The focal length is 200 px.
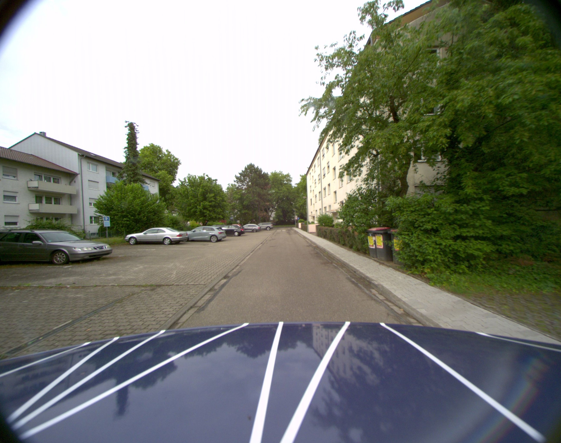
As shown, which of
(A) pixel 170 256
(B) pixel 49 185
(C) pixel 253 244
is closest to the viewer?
(A) pixel 170 256

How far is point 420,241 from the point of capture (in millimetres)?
4574

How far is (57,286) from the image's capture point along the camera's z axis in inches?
228

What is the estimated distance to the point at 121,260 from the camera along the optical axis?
9.58 metres

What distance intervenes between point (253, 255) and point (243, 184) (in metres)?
39.5

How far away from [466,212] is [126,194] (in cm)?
2204

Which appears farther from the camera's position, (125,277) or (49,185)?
(49,185)

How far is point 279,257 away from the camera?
9064 mm

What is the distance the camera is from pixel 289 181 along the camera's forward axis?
241ft

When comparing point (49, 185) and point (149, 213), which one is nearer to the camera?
point (149, 213)

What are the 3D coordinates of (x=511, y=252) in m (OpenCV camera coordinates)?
(5.03, 0.64, 4.31)

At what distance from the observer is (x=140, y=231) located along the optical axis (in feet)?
58.3

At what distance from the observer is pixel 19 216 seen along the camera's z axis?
23.1 meters

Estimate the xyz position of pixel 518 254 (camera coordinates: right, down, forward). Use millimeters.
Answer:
(5883, 766, 4891)

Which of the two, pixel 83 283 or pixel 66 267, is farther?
pixel 66 267

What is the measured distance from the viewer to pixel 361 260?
764cm

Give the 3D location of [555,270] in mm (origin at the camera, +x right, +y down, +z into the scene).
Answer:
(5933, 1007, 4271)

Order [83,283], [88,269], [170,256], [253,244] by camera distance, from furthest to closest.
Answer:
1. [253,244]
2. [170,256]
3. [88,269]
4. [83,283]

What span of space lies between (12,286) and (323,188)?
2807cm

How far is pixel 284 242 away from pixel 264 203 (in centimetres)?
3027

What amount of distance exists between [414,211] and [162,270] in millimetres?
8470

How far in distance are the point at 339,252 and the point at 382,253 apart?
3325 mm

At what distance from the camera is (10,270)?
25.0ft
